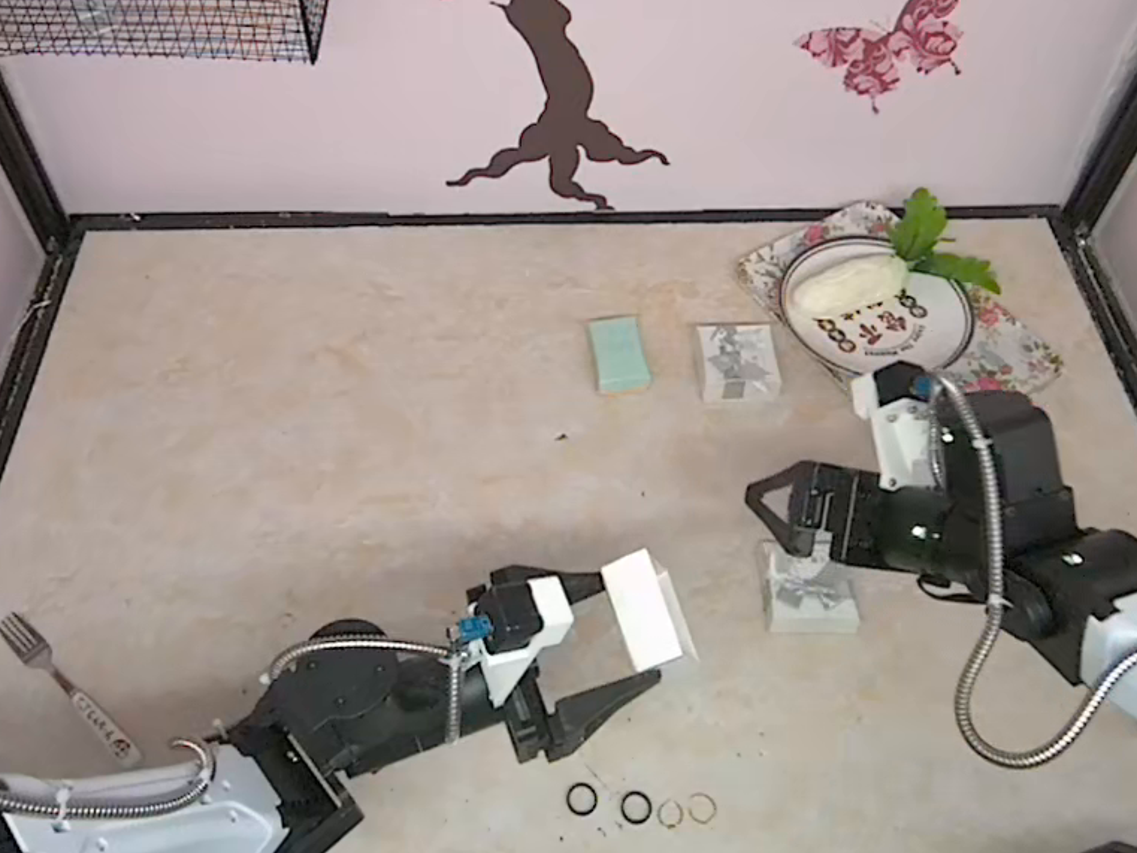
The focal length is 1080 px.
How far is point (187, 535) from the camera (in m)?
0.986
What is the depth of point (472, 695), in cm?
66.6
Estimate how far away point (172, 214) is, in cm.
127.1
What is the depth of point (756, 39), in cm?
111.9
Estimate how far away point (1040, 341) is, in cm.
110.7
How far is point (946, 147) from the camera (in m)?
1.216
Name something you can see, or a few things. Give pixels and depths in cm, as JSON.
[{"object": "mint green box lid", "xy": [619, 360], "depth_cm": 107.4}, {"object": "clear plastic ring bag", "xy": [738, 363], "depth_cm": 105.6}, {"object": "silver metal fork", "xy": [29, 643], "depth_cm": 91.2}, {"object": "white toy radish", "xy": [918, 239], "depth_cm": 116.1}]
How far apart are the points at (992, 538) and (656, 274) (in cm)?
59.8
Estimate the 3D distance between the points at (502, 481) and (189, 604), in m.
0.297
